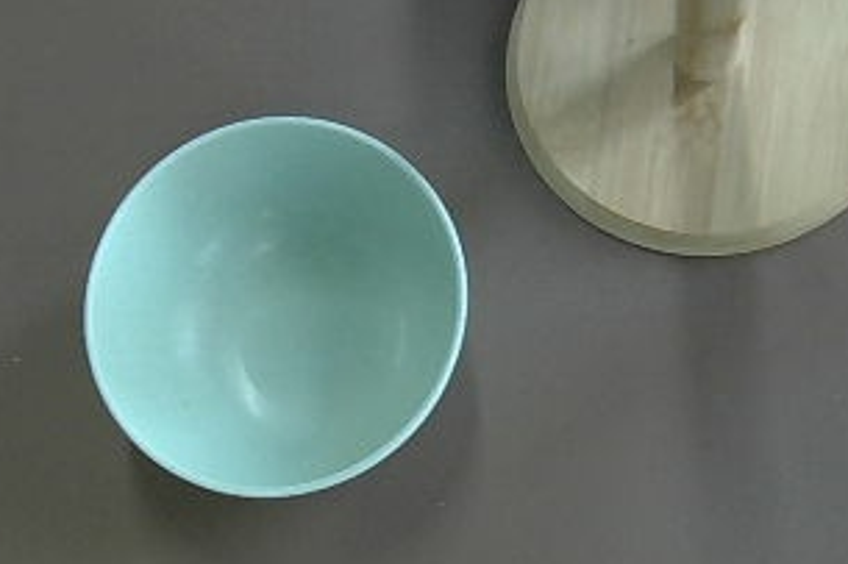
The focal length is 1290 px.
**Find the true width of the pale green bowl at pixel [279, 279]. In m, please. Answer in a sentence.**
Width-wise, the pale green bowl at pixel [279, 279] comes in at 0.133 meters.

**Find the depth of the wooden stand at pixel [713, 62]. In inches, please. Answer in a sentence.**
The range from the camera to the wooden stand at pixel [713, 62] is 18.0 inches.

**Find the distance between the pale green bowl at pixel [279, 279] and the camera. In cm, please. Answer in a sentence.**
The distance between the lens and the pale green bowl at pixel [279, 279] is 48.5 centimeters.

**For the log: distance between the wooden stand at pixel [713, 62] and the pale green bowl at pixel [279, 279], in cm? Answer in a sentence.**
The pale green bowl at pixel [279, 279] lies at a distance from the wooden stand at pixel [713, 62] of about 17.6 centimeters.

